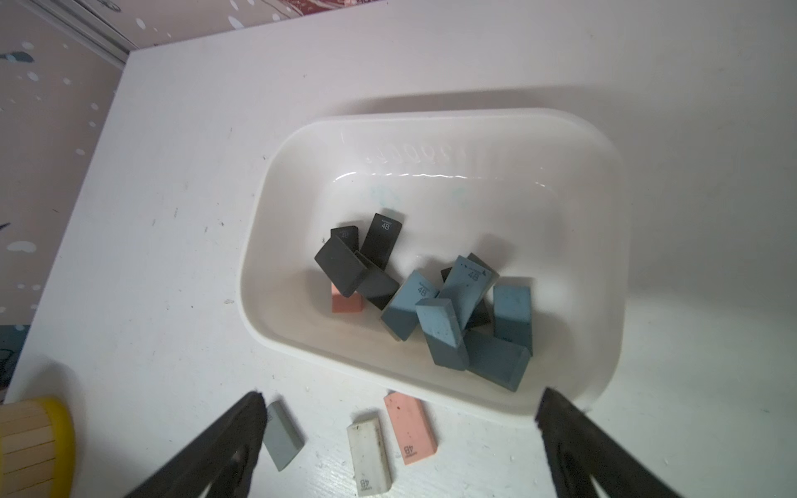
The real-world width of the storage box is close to 6.4 in.
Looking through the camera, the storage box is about 9.0 in away.
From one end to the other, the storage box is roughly 9.6 in.
